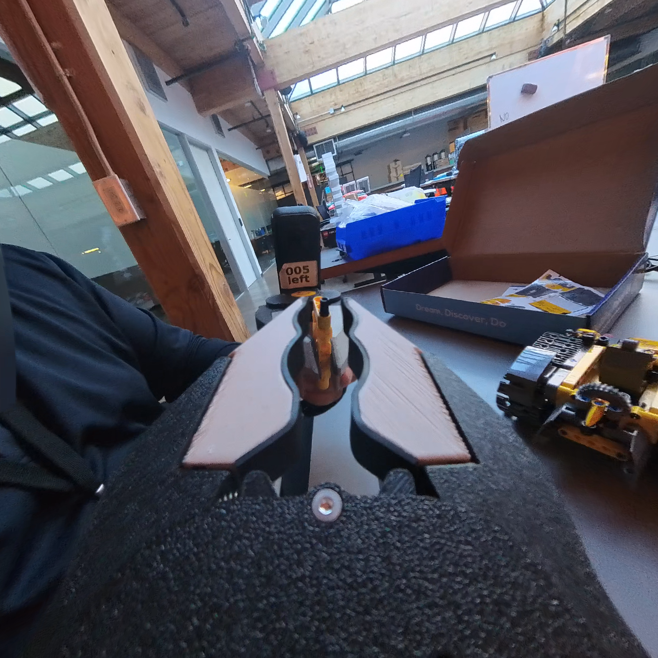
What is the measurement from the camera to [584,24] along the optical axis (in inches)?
190.15

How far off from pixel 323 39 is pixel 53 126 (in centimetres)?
381.7

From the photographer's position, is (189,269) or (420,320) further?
(189,269)

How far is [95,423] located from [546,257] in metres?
0.69

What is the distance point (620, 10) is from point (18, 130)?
28.255 ft

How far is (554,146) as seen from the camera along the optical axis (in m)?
0.50

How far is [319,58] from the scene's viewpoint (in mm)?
4231

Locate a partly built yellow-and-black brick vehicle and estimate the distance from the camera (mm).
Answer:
(584, 388), 204 mm

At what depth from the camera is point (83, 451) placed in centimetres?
24.2

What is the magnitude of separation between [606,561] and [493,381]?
18.5 cm

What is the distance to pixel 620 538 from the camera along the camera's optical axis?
180 mm

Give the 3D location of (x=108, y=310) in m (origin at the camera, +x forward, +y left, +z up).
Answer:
(0.364, 0.291, 0.025)

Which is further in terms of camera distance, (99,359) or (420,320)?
(420,320)

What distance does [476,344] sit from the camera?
41.0cm

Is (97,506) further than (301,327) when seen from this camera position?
Yes

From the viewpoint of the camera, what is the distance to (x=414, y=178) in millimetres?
3654

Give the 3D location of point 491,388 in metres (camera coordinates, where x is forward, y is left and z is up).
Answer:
(0.326, -0.192, -0.070)

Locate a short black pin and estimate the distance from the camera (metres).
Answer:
(324, 307), 0.145 metres

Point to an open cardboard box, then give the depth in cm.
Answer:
[534, 228], 52.0 cm

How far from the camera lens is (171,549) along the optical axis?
0.150 feet
